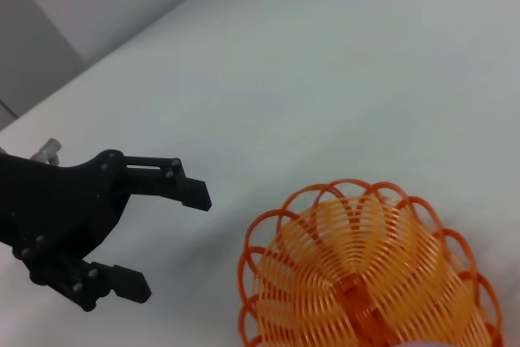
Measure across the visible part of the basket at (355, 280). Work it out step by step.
Actual size ≈ 12.7 cm
Opposite edges: (240, 298), (479, 273)
Apparent size = sqrt((479 - 240)^2 + (298 - 273)^2) = 240 px
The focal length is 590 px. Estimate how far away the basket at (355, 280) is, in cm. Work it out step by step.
Distance = focal length * actual size / apparent size = 590 * 12.7 / 240 = 31.2 cm
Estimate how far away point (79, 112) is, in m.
0.66
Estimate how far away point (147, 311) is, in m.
0.41
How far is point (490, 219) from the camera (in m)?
0.35
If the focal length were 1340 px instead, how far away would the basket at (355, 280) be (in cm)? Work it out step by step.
Distance = focal length * actual size / apparent size = 1340 * 12.7 / 240 = 70.9 cm
